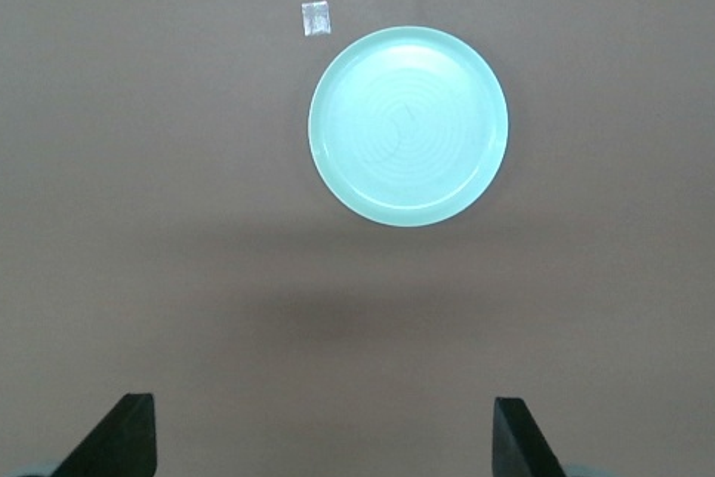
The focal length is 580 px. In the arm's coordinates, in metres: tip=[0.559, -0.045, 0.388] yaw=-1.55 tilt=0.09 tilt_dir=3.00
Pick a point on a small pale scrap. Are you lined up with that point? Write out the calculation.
Small pale scrap: at (317, 24)
Spot straight below the gripper: (357, 188)
Error right in the image ≈ -0.034 m
Error up in the image ≈ 0.153 m
Image right, in the arm's axes = (cos(yaw), sin(yaw)) = (cos(-1.55), sin(-1.55)) = (0.021, -1.000)
Image up, in the arm's axes = (-sin(yaw), cos(yaw)) = (1.000, 0.021)
Move = error right · image right + error up · image up = -0.034 · (0.021, -1.000) + 0.153 · (1.000, 0.021) = (0.152, 0.037) m
Target = tip + move = (0.559, -0.045) + (0.152, 0.037) = (0.711, -0.008) m
Length of the move = √(0.152² + 0.037²) = 0.156 m
Lined up (within 0.02 m)? 0.156 ≥ 0.02, so no
